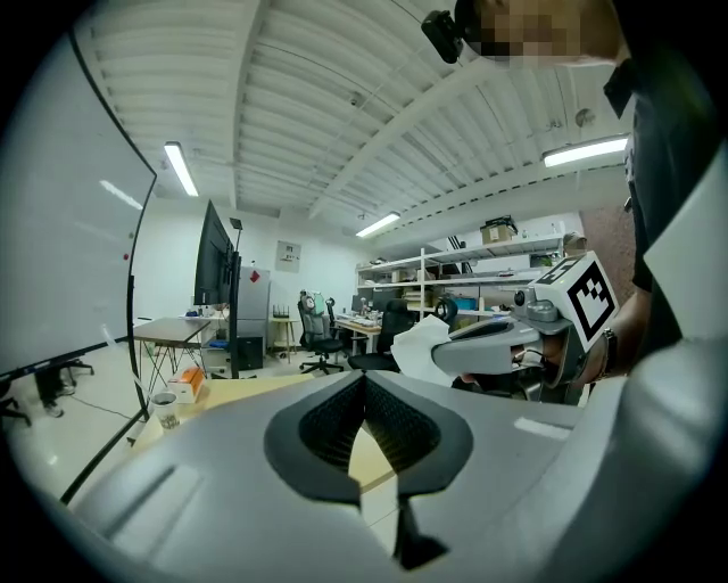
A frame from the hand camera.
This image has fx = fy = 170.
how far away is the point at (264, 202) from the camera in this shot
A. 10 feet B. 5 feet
A.
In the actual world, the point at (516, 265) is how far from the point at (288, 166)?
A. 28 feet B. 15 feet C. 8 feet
B.
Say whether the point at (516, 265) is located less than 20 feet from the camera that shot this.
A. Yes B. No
A.
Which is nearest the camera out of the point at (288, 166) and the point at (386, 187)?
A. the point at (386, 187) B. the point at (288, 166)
B.
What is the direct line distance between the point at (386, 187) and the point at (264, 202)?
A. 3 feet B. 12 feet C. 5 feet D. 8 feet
D.
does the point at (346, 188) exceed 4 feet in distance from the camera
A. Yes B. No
A.
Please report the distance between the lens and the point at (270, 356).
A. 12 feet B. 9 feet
B.
